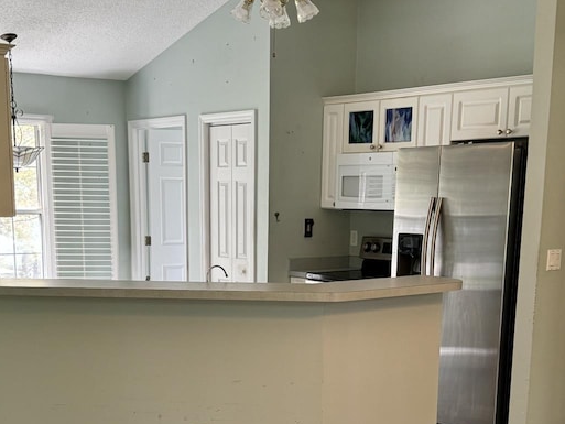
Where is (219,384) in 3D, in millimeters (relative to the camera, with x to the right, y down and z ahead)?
(-265, 727, 2373)

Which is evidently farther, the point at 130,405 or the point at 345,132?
the point at 345,132

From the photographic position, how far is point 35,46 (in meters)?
4.45

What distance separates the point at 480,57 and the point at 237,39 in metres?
1.80

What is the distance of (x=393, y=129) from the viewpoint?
4.07 metres

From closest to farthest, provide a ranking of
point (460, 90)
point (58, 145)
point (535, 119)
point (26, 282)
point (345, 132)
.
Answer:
1. point (26, 282)
2. point (535, 119)
3. point (460, 90)
4. point (345, 132)
5. point (58, 145)

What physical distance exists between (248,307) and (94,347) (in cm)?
68

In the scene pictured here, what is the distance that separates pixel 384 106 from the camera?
13.5 ft

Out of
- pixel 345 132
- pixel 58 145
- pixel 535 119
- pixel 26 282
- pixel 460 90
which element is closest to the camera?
pixel 26 282

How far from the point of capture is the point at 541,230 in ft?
10.0

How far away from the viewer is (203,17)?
455 cm

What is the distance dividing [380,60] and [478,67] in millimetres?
824

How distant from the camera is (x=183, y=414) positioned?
239cm

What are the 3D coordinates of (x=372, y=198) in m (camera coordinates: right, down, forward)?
(0.67, -0.10, 4.17)

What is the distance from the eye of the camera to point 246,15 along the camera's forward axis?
2.67m

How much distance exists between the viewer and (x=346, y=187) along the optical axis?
14.2ft

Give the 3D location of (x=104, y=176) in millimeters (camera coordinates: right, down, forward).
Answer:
(-1771, -349, 5474)

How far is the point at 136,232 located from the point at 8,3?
8.14 ft

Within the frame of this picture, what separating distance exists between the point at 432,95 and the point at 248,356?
92.0 inches

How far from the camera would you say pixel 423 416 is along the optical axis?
2.61 m

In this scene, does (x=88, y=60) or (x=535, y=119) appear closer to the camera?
(x=535, y=119)

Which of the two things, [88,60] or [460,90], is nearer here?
[460,90]

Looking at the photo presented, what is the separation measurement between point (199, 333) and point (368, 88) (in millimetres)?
2898
